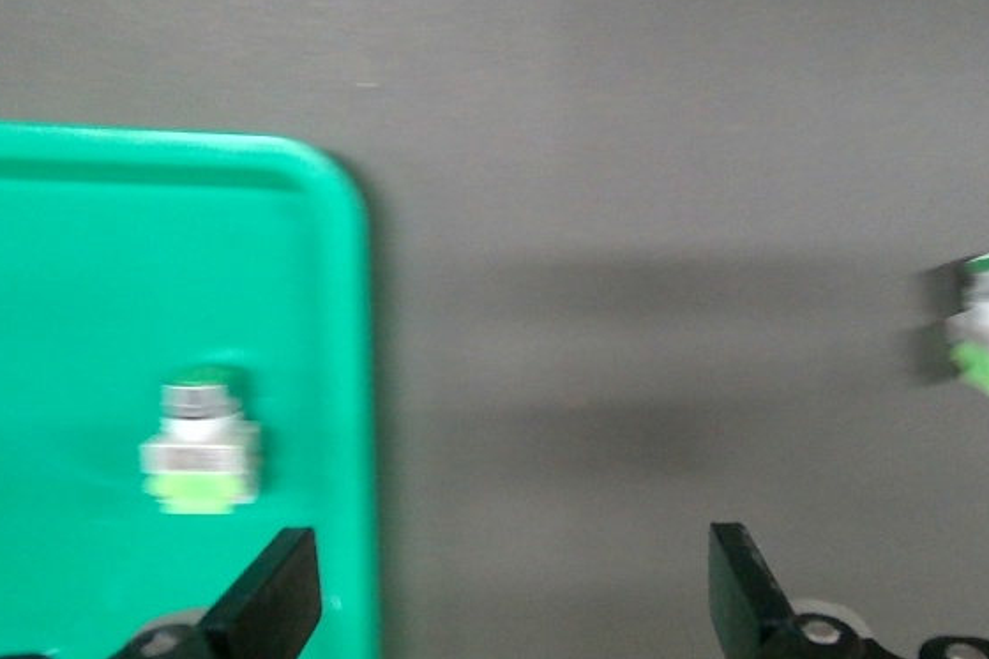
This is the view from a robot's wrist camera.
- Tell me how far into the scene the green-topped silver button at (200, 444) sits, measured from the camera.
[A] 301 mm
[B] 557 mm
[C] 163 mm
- [A]
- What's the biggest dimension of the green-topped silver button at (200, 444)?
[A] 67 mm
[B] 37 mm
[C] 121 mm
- [A]
